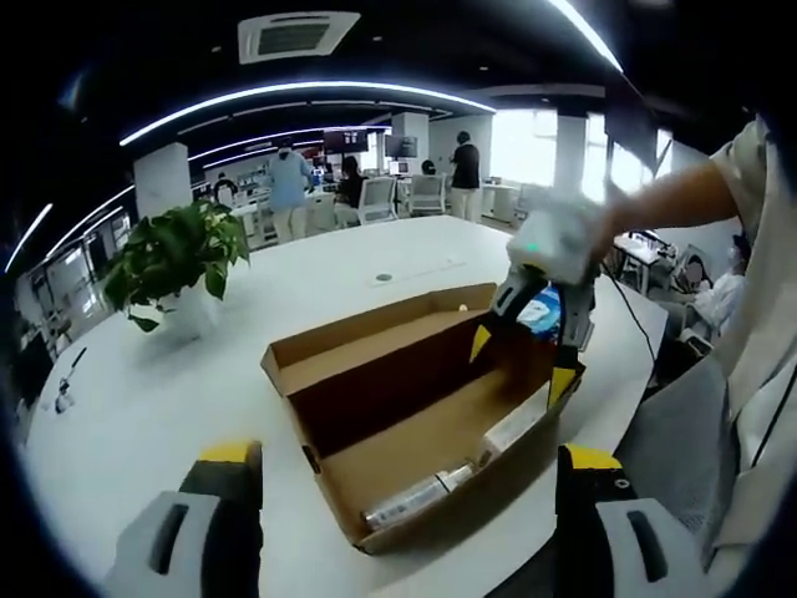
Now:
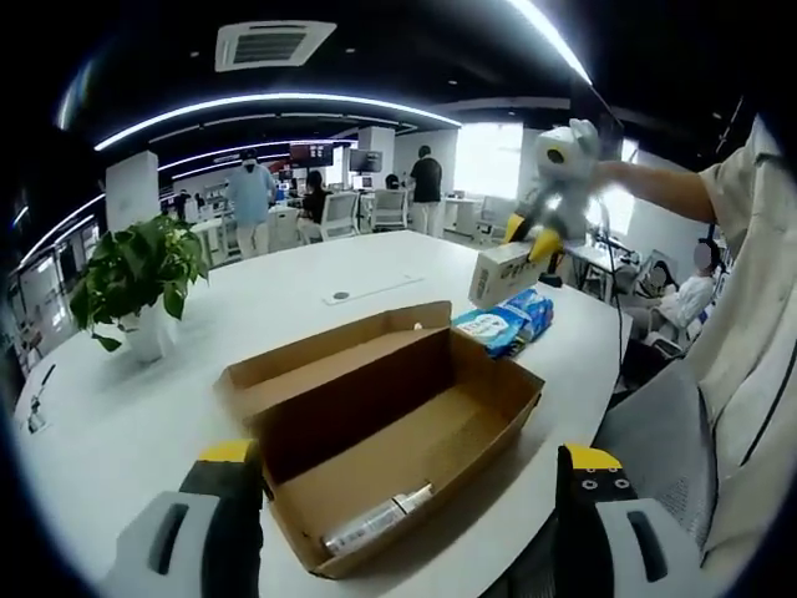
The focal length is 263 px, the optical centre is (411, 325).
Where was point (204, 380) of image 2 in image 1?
[247, 357]
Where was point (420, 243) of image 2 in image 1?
[459, 228]
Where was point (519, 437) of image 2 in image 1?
[558, 422]
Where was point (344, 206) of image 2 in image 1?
[381, 191]
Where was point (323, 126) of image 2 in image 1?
[355, 113]
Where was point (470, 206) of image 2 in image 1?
[507, 192]
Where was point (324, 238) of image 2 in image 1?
[362, 222]
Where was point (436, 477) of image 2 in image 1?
[477, 456]
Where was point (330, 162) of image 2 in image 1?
[365, 148]
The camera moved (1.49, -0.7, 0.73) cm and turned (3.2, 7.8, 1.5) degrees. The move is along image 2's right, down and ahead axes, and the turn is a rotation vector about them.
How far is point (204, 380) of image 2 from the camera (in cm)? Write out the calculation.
Same point in image 1: (247, 357)
Lens distortion: too large to triangulate
Estimated depth ≈ 34.3 cm
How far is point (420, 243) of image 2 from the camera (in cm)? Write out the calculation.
Same point in image 1: (459, 228)
Lens distortion: small
Without the rotation = (459, 228) rotated by (-3.2, -7.8, -1.5) degrees = (420, 245)
Shift in y = 245 - 243 = 2 px, too small to triangulate
Estimated depth ≈ 110.8 cm
